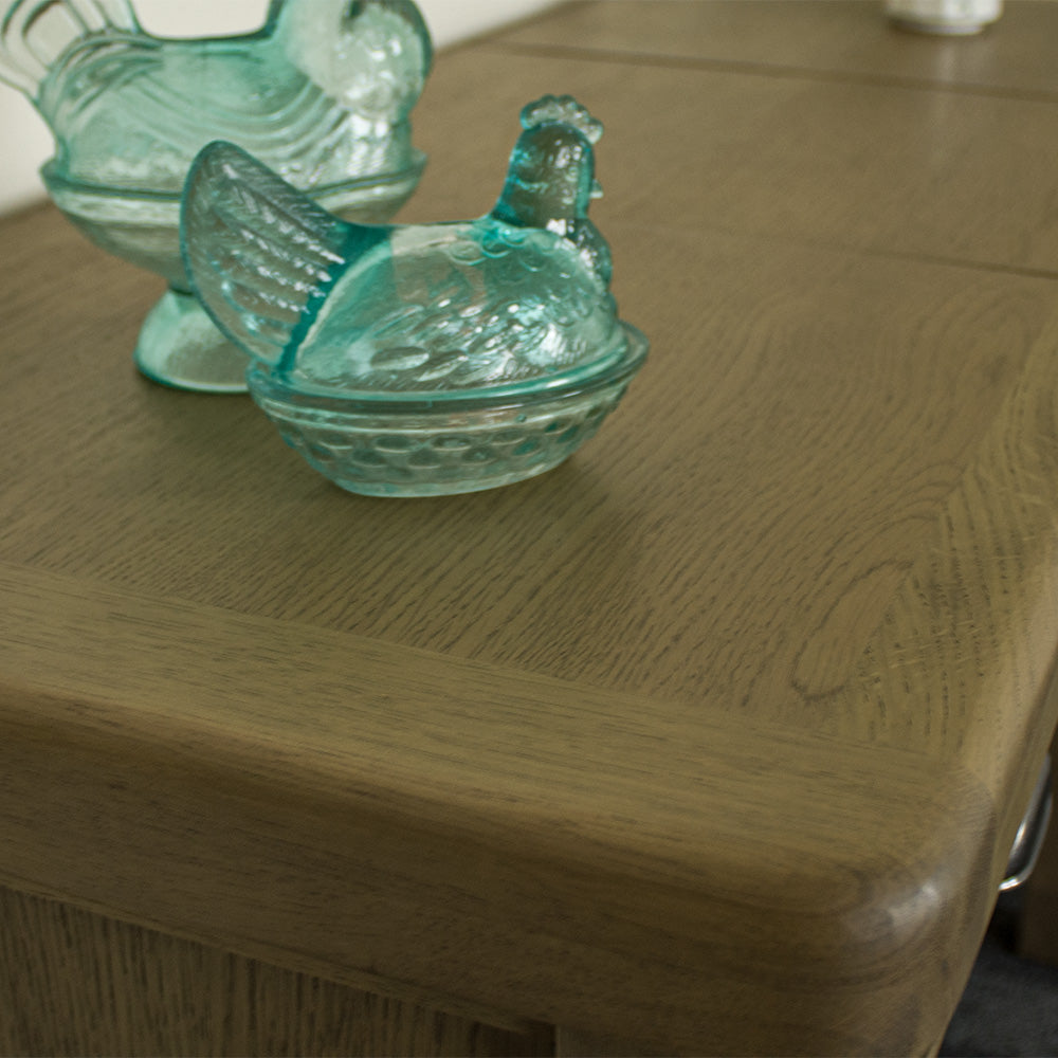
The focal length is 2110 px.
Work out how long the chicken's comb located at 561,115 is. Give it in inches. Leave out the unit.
1.0

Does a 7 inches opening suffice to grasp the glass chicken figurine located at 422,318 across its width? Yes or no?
yes

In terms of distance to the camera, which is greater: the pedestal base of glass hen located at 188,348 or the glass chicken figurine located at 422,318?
pedestal base of glass hen

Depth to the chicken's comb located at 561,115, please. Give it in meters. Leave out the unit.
0.643

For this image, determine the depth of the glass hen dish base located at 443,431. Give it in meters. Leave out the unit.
0.604

